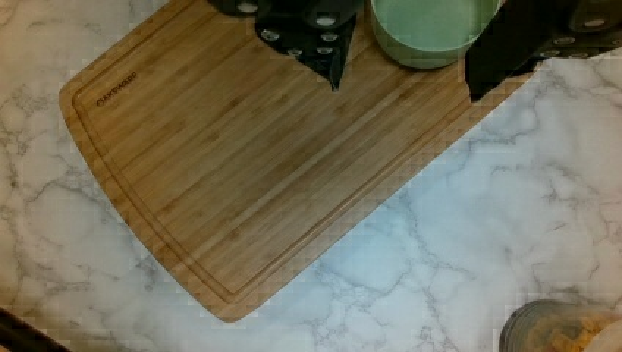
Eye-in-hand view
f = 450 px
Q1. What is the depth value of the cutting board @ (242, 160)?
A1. Around 17.4 in.

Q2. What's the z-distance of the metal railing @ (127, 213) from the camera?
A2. I can't spot any metal railing.

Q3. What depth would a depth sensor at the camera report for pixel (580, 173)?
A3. 17.4 in, roughly.

